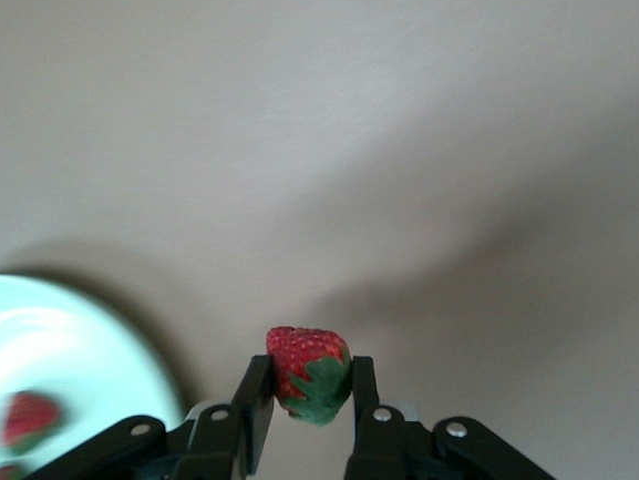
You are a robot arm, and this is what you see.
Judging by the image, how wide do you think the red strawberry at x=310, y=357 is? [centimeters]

About 2.5 cm, judging by the image.

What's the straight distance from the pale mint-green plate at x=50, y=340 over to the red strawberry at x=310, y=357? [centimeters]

Straight line: 20.5 cm.

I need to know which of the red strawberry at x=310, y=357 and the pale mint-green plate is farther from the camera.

The pale mint-green plate is the farther one.

